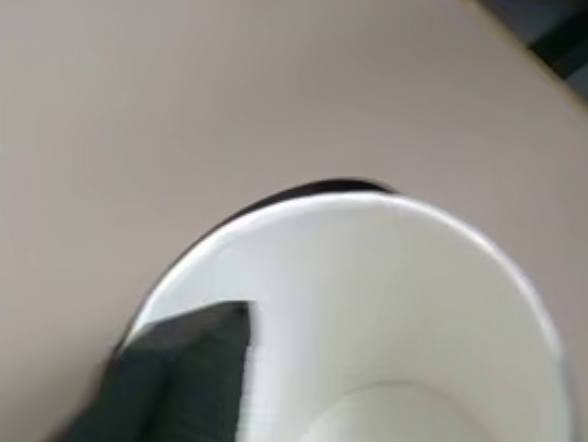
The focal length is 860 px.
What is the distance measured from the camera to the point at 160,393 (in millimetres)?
75

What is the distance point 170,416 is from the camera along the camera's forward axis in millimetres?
75

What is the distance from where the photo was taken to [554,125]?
0.29 metres

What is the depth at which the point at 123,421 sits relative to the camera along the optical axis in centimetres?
7.2

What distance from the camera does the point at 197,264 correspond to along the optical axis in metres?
0.16

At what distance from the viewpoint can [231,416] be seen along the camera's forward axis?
9.5cm

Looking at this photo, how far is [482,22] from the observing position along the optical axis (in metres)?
0.31

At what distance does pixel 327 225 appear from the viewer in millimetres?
162
